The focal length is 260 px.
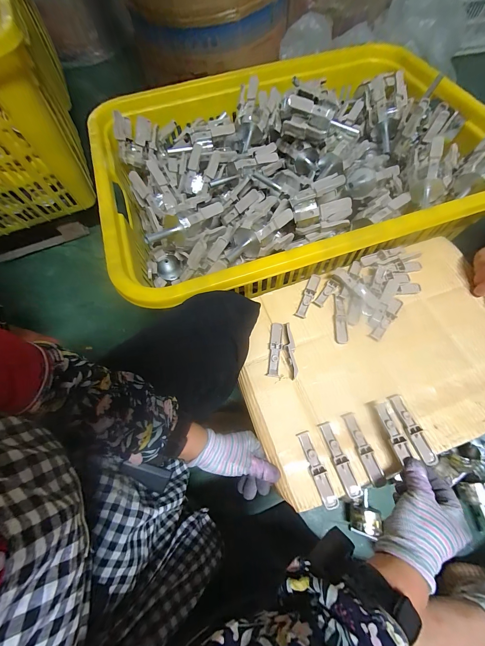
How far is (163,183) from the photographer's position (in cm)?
52.0

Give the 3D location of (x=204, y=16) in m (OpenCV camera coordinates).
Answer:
(-0.125, -1.015, 0.843)

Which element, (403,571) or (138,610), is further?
(138,610)

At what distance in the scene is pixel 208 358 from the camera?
2.262 ft

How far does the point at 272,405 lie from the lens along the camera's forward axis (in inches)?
16.32

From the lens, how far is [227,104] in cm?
65.4

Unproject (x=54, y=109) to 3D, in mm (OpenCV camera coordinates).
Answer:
(-464, -527, 631)

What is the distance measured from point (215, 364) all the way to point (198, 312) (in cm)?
14.8

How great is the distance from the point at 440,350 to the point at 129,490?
1.719 feet

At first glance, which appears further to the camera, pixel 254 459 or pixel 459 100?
pixel 459 100

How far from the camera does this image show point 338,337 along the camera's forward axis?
0.452 m

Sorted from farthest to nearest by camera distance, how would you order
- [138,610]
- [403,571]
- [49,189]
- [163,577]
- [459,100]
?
1. [49,189]
2. [459,100]
3. [163,577]
4. [138,610]
5. [403,571]

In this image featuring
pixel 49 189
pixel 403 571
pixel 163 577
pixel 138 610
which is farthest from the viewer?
pixel 49 189

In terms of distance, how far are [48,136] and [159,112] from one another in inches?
11.00

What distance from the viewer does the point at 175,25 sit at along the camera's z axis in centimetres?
91.2

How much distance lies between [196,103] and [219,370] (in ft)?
2.222

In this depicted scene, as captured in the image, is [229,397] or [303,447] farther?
[229,397]

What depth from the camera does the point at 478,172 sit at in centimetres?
46.6

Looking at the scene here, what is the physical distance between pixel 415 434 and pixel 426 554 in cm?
15.3

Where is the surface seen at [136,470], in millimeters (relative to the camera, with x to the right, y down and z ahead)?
(-140, 196, 338)

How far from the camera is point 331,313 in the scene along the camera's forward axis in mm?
473

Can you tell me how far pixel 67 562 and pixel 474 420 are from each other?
1.708 ft

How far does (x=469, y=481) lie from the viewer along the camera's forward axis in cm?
55.6
